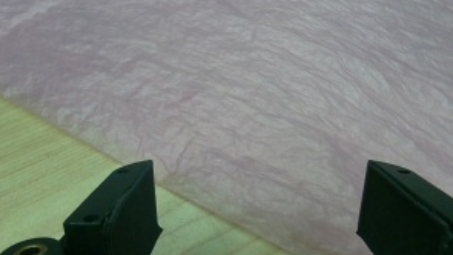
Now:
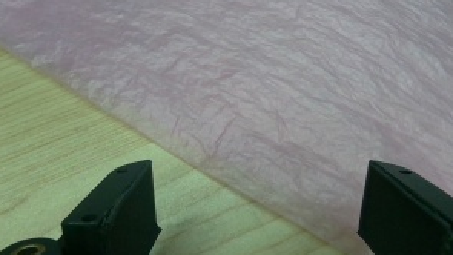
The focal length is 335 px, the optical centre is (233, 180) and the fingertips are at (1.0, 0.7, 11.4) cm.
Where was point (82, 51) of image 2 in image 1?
[51, 81]
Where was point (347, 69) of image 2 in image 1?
[299, 86]
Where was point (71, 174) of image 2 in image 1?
[42, 197]
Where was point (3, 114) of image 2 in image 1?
out of view
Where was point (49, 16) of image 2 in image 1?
[21, 49]
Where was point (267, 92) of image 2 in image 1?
[225, 111]
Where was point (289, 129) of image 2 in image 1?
[245, 144]
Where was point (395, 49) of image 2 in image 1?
[343, 66]
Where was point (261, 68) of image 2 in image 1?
[219, 89]
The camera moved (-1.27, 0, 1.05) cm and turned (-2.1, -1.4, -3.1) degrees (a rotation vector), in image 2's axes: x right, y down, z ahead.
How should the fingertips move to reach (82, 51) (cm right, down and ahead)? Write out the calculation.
In image 1: (51, 81)
Lens distortion: small
With the camera's turn undone = (51, 81) rotated by (2.1, 1.4, 3.1) degrees = (65, 59)
Shift in x = 65 − 82 = -17 px
Pixels from centre = 65 − 233 = -168 px
Depth = (focal length × move right − pixels from centre × move ahead) ÷ shift = (335 × (-1.27) − (-168) × 1.05) ÷ (-17) = (-425.45 − (-176.4)) ÷ (-17) = -249.05 ÷ (-17) = 14.7 cm
Right of the camera = (x − centre x) × depth ÷ focal length = (82 − 233) × 14.7 ÷ 335 = -6.6 cm
Down from the camera = (y − centre y) × depth ÷ focal length = (51 − 180) × 14.7 ÷ 335 = -5.7 cm
From the fingertips = (right, down, depth) − fingertips = (-6.6, -5.7, 14.7) − (1.0, 0.7, 11.4) = (-7.6, -6.4, 3.3) cm
Between the fingers? no
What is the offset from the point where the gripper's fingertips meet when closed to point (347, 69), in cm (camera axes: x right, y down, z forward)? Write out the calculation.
In image 1: (299, 86)
Lens distortion: small
With the camera's turn undone = (299, 86) rotated by (2.1, 1.4, 3.1) degrees = (314, 76)
Shift in x = 314 − 347 = -33 px
Pixels from centre = 314 − 233 = 81 px
Depth = (focal length × move right − pixels from centre × move ahead) ÷ shift = (335 × (-1.27) − 81 × 1.05) ÷ (-33) = (-425.45 − 85.05) ÷ (-33) = -510.5 ÷ (-33) = 15.5 cm
Right of the camera = (x − centre x) × depth ÷ focal length = (347 − 233) × 15.5 ÷ 335 = 5.3 cm
Down from the camera = (y − centre y) × depth ÷ focal length = (69 − 180) × 15.5 ÷ 335 = -5.1 cm
From the fingertips = (right, down, depth) − fingertips = (5.3, -5.1, 15.5) − (1.0, 0.7, 11.4) = (4.3, -5.8, 4.1) cm
Between the fingers? no
